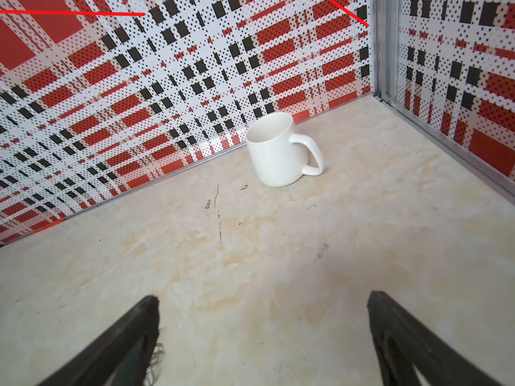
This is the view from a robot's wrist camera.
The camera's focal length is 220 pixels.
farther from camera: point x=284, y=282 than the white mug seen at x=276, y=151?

No

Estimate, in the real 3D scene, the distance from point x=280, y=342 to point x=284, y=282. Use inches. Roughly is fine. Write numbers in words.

Two inches

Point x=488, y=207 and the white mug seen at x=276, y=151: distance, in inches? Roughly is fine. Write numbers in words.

Ten inches

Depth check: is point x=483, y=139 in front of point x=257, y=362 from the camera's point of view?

No

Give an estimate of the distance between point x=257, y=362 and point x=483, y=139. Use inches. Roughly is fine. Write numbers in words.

Sixteen inches

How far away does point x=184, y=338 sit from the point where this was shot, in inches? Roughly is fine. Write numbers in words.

Ten inches

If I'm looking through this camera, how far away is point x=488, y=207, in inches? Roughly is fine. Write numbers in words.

Nine inches

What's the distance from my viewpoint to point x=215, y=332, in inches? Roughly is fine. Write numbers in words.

Ten inches

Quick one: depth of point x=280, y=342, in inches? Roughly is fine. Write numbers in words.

Nine inches

